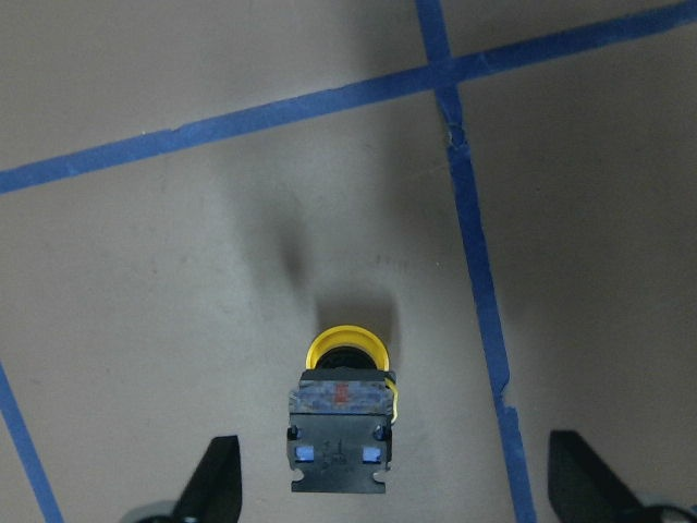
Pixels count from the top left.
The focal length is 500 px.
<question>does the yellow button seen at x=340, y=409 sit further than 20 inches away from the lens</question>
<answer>nope</answer>
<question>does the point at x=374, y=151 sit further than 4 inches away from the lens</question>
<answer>yep</answer>
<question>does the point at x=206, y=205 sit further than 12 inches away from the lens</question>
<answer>nope</answer>
